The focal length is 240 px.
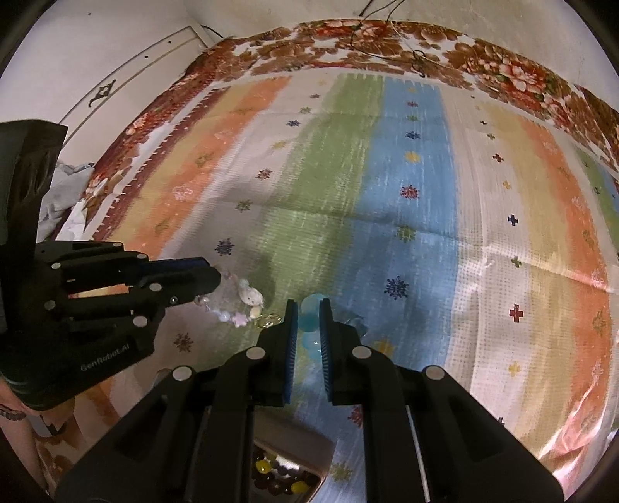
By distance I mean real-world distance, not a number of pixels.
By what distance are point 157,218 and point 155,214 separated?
0.043ft

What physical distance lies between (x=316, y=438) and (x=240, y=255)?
0.655 feet

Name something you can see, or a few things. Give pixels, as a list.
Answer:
- pastel charm bracelet (244,306)
- box (286,474)

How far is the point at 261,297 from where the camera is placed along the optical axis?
0.182 meters

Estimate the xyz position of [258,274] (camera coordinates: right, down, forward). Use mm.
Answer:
(-52, 25, 240)

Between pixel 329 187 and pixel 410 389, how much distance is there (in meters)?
0.244

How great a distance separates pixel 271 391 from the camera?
0.066 metres

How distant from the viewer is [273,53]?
0.575 meters

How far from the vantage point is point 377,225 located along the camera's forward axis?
0.239 m

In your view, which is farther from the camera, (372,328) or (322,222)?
(322,222)

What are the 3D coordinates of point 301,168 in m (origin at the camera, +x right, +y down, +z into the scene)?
(-0.011, -0.108, 0.299)

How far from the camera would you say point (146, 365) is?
202 mm

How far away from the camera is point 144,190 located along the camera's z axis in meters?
0.362

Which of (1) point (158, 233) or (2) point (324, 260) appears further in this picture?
(1) point (158, 233)

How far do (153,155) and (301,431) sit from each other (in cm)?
57.3

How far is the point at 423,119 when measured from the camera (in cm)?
31.5

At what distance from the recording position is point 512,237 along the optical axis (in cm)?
20.0
